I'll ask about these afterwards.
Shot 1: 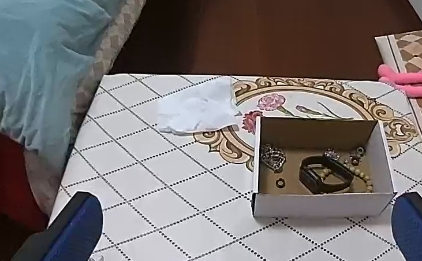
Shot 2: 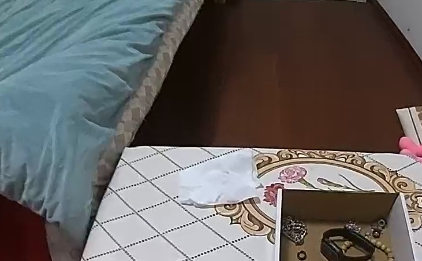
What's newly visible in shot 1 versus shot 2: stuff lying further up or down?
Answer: down
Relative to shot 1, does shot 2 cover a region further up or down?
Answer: up
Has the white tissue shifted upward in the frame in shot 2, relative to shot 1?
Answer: no
